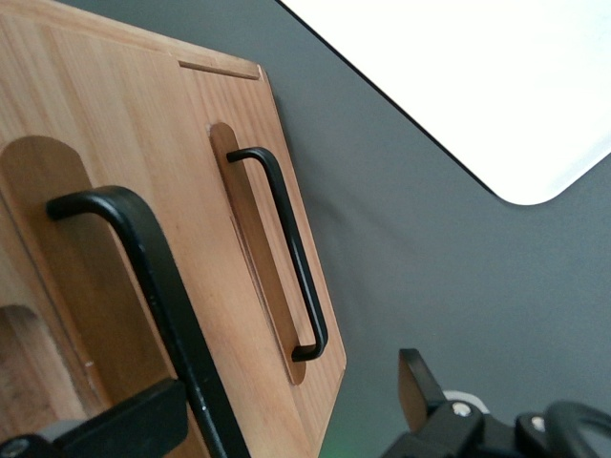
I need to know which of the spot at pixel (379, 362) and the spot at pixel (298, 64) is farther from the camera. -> The spot at pixel (379, 362).
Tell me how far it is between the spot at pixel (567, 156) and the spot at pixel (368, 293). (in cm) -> 22 cm.
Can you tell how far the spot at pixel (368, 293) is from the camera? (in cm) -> 40 cm.
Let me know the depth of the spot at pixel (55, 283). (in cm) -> 13 cm.
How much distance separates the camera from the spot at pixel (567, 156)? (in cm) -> 30 cm.
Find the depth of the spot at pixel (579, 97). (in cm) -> 29 cm.
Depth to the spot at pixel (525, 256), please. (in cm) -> 34 cm.
